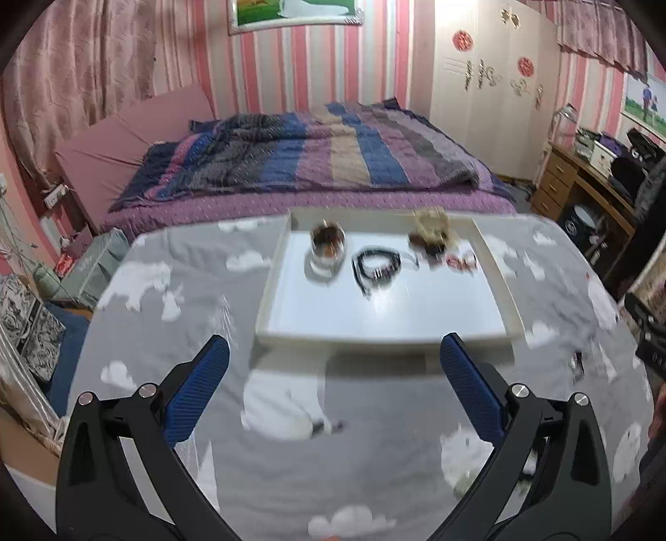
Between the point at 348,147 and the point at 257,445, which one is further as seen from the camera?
the point at 348,147

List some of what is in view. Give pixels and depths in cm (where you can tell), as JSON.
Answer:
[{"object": "bed", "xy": [316, 162], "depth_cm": 116.2}, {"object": "small round cup", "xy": [328, 246], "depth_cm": 39.5}, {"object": "grey cloth", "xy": [208, 291], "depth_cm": 34.1}, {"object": "coiled black cord bracelet", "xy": [377, 265]}]

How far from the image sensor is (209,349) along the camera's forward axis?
93 mm

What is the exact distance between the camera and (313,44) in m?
1.883

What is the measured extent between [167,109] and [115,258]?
1.455m

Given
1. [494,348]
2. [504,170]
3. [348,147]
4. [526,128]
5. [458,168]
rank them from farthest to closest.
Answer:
[504,170]
[526,128]
[348,147]
[458,168]
[494,348]

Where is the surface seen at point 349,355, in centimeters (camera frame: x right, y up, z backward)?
(2.0, -10.2, -28.1)

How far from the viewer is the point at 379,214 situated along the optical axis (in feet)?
1.386

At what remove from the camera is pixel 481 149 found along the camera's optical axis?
2122 mm

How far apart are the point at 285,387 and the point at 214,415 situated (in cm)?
8.8

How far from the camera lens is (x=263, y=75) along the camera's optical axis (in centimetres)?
208.6

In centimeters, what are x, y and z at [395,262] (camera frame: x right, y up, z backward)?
(9.4, 0.5, -37.8)

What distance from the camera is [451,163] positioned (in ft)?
3.601

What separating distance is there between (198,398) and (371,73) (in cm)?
295.3

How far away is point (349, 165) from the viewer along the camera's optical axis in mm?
1127

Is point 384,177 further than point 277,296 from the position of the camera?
Yes

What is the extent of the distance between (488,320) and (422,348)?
0.400 ft

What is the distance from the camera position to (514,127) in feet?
6.210
